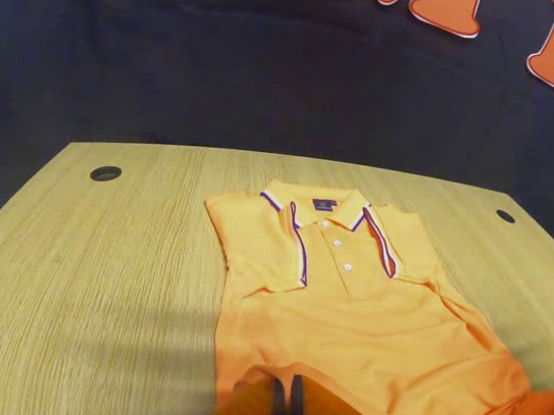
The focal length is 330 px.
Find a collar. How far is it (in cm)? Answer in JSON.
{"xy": [284, 194], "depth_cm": 51.5}
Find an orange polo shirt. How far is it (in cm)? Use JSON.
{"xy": [343, 313], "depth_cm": 34.2}
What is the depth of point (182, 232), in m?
0.414
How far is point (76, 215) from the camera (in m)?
0.404
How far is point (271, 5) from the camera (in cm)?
40.7
